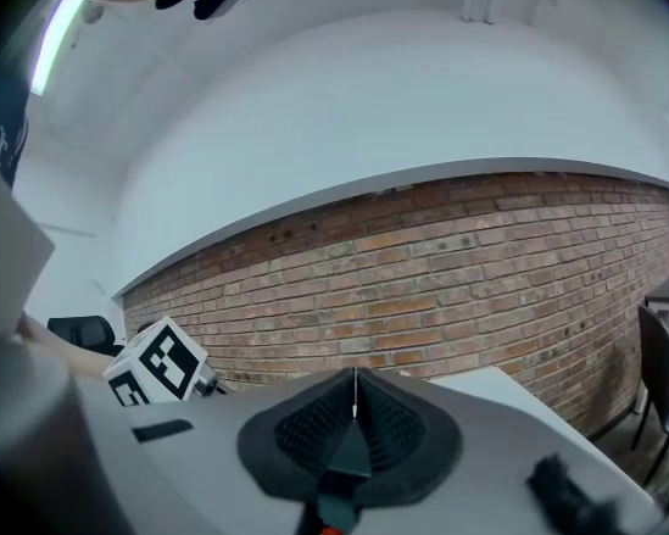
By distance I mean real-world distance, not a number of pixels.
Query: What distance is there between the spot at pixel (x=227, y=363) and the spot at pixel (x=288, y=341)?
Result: 40.8 centimeters
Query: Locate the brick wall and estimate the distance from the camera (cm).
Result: (x=450, y=296), 53.8 centimeters
